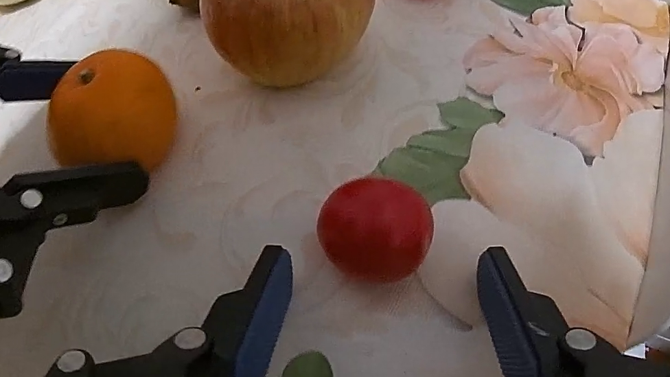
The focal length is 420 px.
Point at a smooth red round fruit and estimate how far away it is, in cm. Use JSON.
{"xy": [374, 226], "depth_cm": 10.9}
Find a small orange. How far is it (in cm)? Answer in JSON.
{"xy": [111, 108], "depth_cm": 12.5}
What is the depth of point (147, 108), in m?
0.136
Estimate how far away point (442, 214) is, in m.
0.136
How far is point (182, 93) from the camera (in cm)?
17.8
